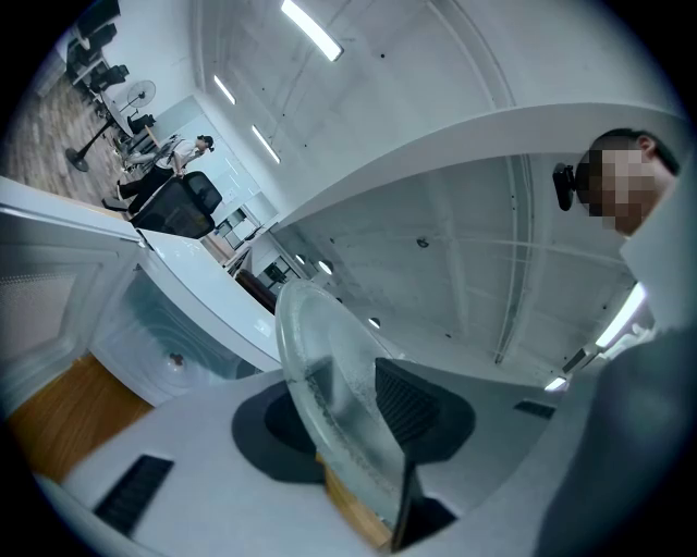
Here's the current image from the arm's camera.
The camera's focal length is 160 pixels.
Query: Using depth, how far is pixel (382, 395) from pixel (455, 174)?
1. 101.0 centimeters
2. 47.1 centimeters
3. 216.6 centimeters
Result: 3
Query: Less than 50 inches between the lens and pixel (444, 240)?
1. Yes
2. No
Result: 2
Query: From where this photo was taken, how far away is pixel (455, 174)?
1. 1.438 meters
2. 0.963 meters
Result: 1
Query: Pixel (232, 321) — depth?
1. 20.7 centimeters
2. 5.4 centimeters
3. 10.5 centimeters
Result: 1
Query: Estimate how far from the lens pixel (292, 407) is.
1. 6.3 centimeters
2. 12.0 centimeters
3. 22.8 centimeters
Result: 1
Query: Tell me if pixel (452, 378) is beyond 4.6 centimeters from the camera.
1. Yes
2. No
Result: 1
